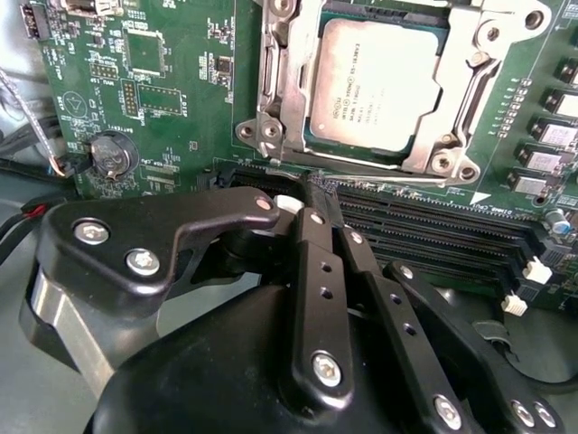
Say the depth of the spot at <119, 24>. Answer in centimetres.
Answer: 14.3 centimetres.
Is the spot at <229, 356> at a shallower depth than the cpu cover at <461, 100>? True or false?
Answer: True.
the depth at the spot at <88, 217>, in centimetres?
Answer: 7.5 centimetres.
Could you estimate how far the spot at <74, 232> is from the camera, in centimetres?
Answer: 6.9 centimetres.
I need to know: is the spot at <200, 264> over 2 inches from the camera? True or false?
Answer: True.
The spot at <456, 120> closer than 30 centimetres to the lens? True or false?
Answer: True.
